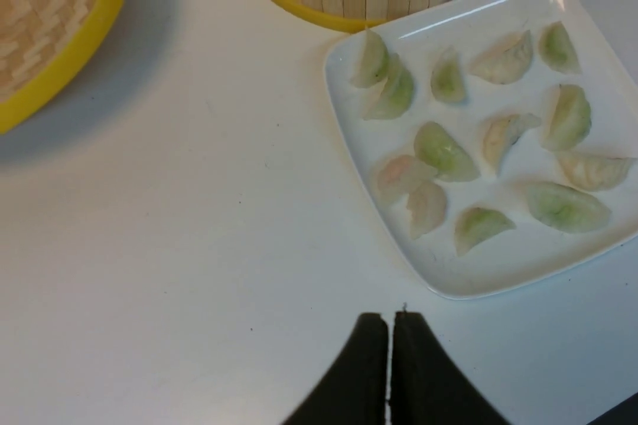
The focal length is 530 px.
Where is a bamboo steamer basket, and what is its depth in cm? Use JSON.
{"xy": [352, 19], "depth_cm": 44.1}
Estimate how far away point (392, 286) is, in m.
0.38
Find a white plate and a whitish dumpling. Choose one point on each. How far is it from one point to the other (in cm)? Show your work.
White plate: at (531, 251), depth ≈ 39.1 cm
Whitish dumpling: at (565, 208), depth ≈ 38.8 cm
Offset across the image ≈ 3.9 cm
Depth offset = 39.1 − 38.8 = 0.3 cm
Straight-line distance = √(offset across the image² + depth offset²) = √(3.9² + 0.3²) = 3.9 cm
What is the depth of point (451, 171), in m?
0.40
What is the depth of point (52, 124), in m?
0.41
